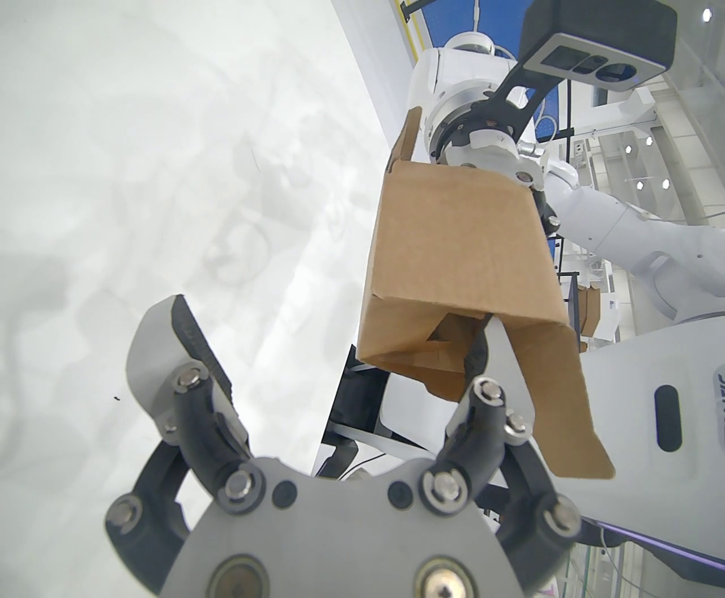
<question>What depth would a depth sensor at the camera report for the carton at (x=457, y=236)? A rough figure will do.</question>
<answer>The depth is 121 millimeters.</answer>
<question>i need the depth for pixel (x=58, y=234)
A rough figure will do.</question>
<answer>Around 167 millimeters.</answer>
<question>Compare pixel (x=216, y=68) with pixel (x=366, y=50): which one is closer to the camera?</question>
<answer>Pixel (x=216, y=68) is nearer the lens.</answer>
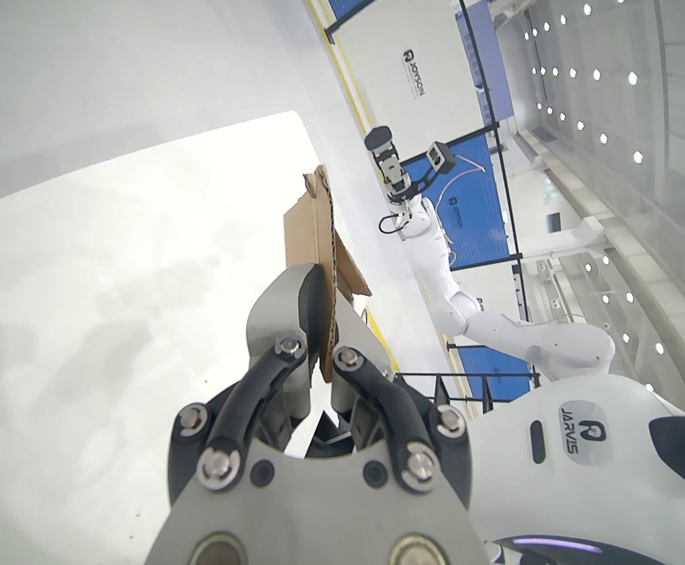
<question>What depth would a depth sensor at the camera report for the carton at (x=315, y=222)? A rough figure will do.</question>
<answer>The depth is 134 millimeters.</answer>
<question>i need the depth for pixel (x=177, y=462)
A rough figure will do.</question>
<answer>Around 59 millimeters.</answer>
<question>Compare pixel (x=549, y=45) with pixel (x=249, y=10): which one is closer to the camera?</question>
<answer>Pixel (x=249, y=10) is nearer the lens.</answer>
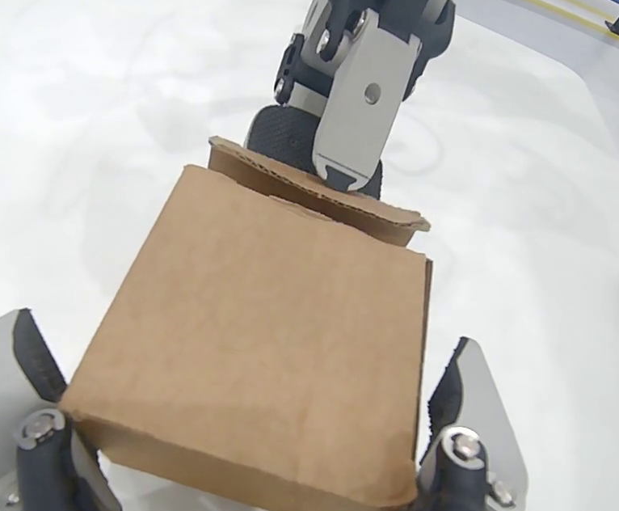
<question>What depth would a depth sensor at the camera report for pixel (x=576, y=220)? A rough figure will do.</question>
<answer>The depth is 334 millimeters.</answer>
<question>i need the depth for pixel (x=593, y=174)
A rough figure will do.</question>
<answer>Around 388 millimeters.</answer>
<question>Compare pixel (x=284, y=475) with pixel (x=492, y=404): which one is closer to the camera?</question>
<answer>Pixel (x=284, y=475) is nearer the lens.</answer>
